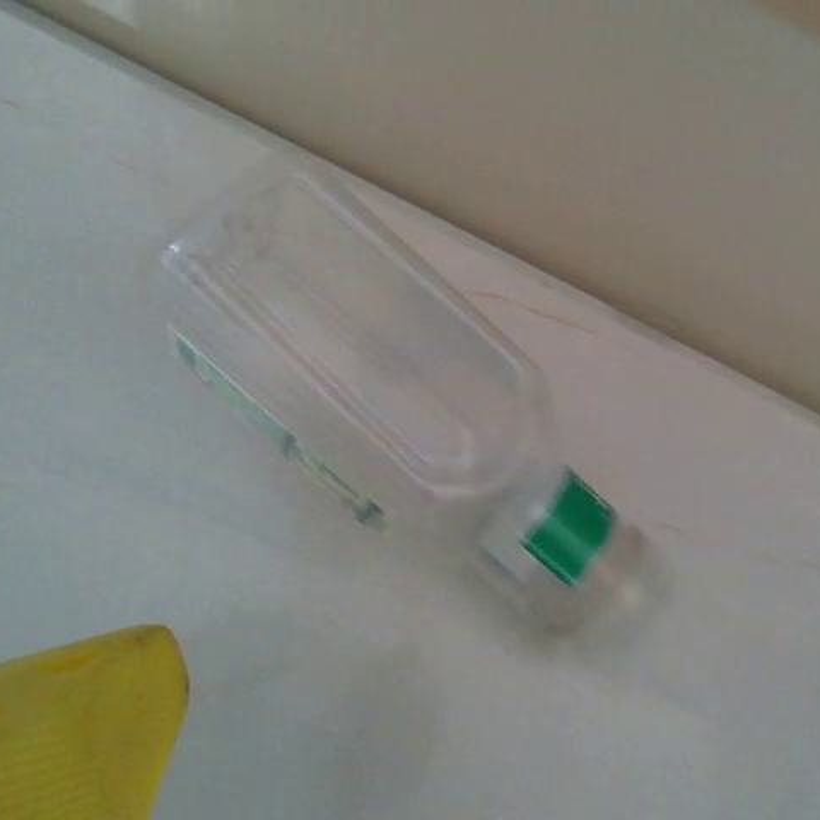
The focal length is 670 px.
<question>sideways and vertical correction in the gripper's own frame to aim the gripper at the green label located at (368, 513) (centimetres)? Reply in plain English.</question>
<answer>The in-plane displacement from the gripper axis to the green label located at (368, 513) amounts to 4.0 cm left and 3.5 cm down.</answer>
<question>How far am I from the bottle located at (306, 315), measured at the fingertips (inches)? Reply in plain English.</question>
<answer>The distance separating the bottle located at (306, 315) from the fingertips is 4.3 in.</answer>
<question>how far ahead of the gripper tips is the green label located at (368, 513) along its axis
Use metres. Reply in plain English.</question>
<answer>The forward distance from the fingertips along the tool axis to the green label located at (368, 513) is 0.087 m.</answer>
